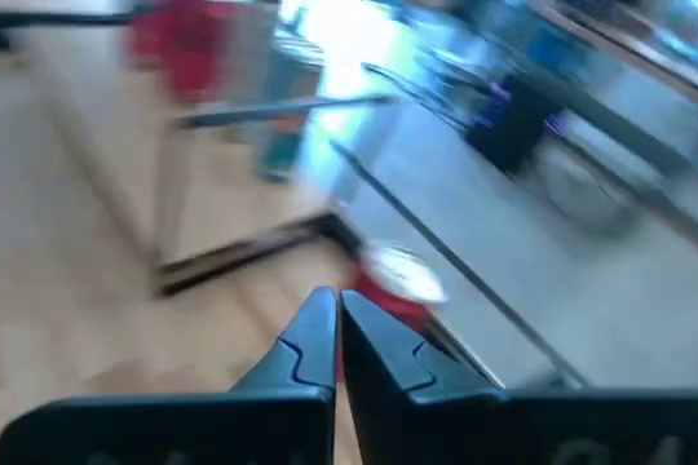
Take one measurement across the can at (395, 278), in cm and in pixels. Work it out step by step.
True size ≈ 6.5 cm
Opposite edges: (360, 255), (434, 305)
Apparent size = √((434 - 360)² + (305 - 255)²) = 89 px
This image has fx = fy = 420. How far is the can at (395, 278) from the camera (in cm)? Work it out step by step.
Distance = focal length · true size / apparent size = 420 · 6.5 / 89 = 30.7 cm
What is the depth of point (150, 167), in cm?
40.9
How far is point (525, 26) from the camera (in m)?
2.83
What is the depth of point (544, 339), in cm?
178.4
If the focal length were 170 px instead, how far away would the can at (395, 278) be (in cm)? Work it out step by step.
Distance = focal length · true size / apparent size = 170 · 6.5 / 89 = 12.4 cm
